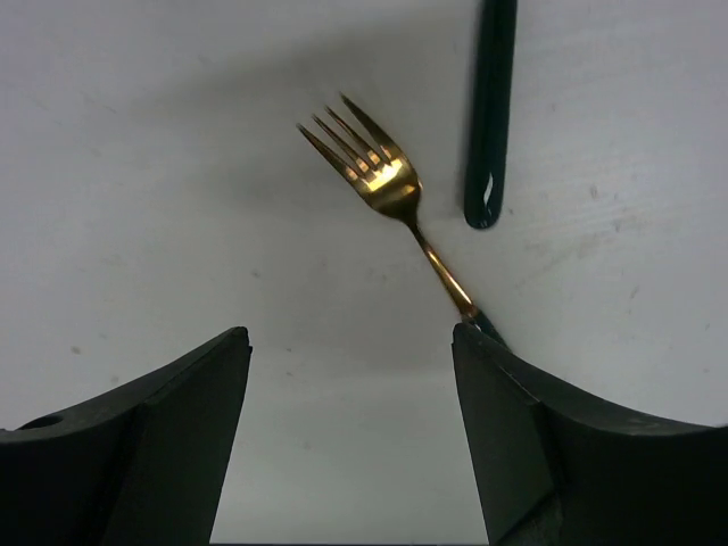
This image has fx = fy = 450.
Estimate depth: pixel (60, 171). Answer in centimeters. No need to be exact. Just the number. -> 19
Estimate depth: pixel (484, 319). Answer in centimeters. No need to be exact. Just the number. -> 21
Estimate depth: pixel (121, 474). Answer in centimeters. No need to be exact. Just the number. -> 7
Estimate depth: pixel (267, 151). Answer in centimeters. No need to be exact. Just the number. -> 18
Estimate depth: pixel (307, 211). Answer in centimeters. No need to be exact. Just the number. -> 19
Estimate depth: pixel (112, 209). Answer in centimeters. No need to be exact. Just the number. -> 20
